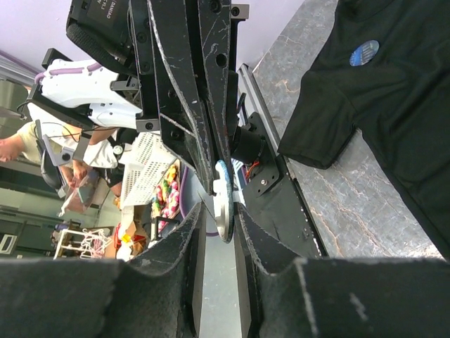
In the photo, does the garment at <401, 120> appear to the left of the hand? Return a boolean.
false
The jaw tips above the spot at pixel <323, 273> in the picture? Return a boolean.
true
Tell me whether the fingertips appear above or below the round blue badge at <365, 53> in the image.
below
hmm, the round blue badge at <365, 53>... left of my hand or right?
right
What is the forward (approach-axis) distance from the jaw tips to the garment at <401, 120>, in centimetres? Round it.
17 cm
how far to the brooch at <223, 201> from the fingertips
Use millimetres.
15 mm
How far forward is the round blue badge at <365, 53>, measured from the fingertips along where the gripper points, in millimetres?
301 mm
